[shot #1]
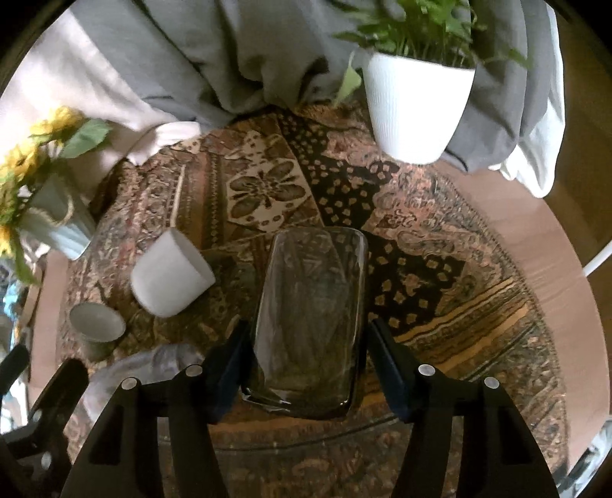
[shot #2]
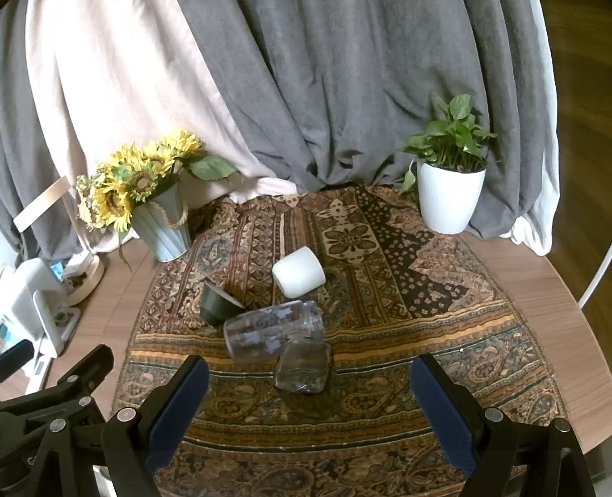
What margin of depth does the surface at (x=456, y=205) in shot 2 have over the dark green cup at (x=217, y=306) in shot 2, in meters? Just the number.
0.081
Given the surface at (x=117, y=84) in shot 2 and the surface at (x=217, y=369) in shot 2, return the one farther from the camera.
surface at (x=117, y=84) in shot 2
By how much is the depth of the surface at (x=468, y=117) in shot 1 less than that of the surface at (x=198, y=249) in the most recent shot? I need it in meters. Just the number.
0.371
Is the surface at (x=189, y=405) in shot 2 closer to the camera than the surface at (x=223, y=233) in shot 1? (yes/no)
yes
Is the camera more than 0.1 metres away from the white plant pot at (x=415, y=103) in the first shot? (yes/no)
yes
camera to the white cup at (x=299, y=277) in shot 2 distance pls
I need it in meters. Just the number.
0.411
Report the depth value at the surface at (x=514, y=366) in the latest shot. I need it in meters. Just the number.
0.274
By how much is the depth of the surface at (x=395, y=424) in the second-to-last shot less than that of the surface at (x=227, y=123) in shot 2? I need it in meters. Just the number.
0.443
